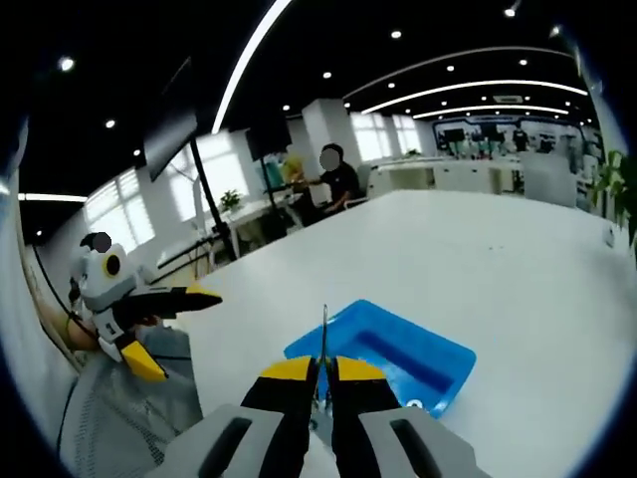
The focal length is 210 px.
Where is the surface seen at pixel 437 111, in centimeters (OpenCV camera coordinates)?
(332.7, -413.3, 428.5)

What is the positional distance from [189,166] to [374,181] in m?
3.378

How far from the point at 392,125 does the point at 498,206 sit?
5687 millimetres

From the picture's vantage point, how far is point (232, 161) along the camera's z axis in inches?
141.46

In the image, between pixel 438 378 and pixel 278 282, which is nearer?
pixel 438 378

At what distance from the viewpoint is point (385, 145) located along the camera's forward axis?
4.868 m

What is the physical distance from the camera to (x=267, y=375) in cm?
7.5

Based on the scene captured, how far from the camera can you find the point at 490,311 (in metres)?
0.225

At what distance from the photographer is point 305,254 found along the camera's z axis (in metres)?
0.604

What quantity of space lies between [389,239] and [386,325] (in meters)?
0.354

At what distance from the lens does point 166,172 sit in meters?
2.908

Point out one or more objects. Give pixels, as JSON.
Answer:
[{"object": "tweezers", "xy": [323, 331]}]

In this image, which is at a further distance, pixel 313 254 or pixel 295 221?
pixel 295 221

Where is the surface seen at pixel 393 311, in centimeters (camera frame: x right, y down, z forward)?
(11.1, 8.7, 30.1)

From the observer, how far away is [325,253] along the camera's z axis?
1.874 feet

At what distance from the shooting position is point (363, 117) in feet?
14.497

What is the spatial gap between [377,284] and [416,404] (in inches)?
9.57
